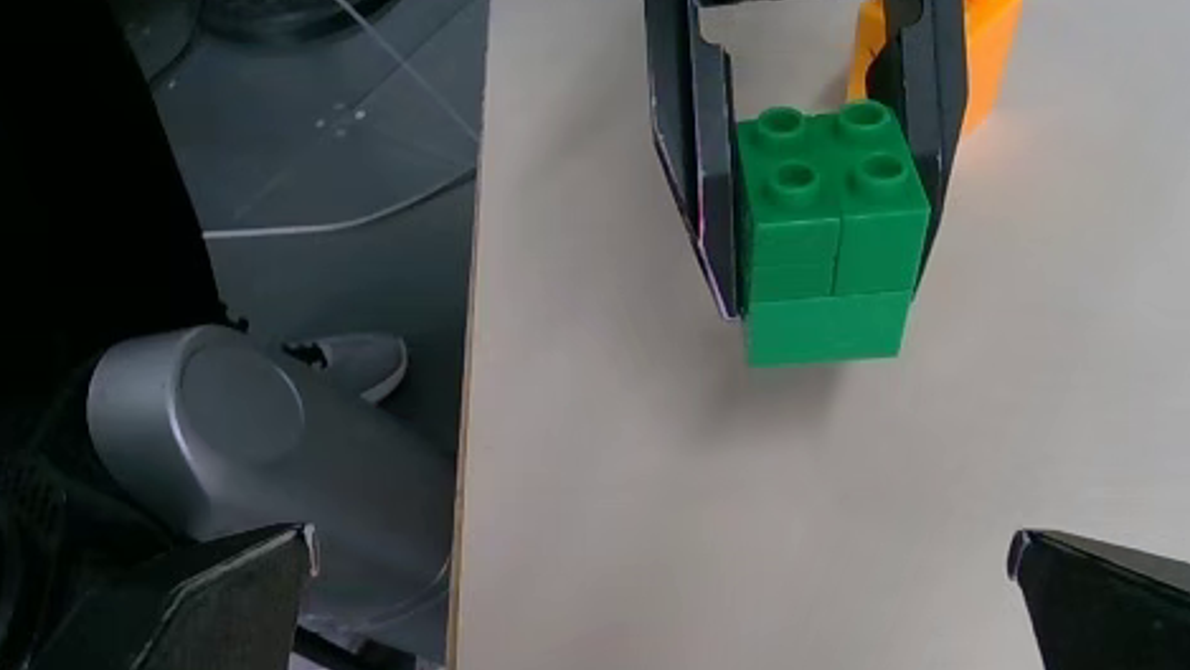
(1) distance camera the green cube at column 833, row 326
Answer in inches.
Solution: Around 7.7 in.
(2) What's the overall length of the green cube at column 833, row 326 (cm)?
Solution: It comes to about 3.0 cm.
